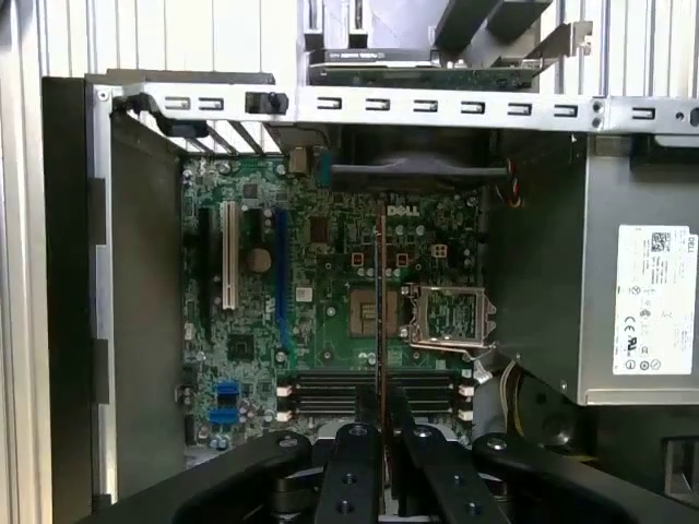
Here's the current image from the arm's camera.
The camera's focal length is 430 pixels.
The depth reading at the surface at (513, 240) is 30.9cm.
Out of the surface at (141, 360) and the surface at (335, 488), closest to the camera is the surface at (335, 488).
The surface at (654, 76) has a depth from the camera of 37.0cm.
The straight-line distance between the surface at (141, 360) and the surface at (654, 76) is 47.2cm.
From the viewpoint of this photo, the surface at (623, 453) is 32.4cm away.
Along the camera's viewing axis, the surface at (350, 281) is 35.9cm out.
